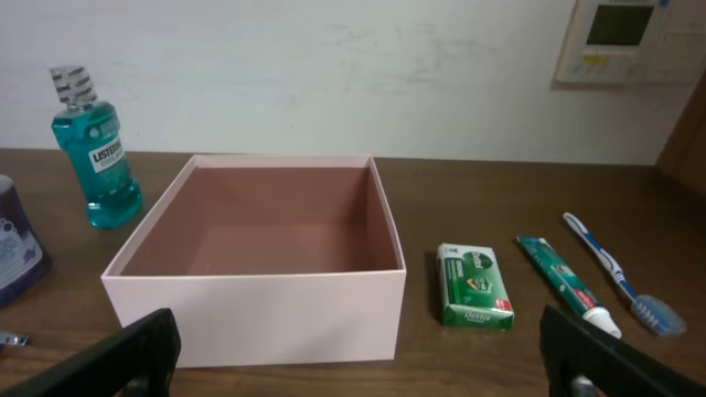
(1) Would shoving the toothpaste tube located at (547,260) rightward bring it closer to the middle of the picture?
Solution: no
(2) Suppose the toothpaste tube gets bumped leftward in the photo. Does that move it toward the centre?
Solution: yes
